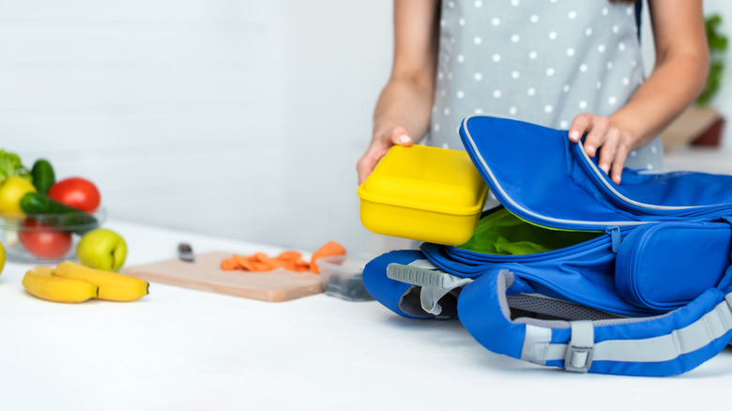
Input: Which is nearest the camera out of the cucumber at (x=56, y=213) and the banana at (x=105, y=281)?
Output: The nearer one is the banana.
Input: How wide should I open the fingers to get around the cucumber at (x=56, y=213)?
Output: Somewhere near 0.04 m.
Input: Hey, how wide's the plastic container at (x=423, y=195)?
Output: About 0.16 m across.
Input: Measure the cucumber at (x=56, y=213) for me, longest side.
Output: Estimated 0.14 m.
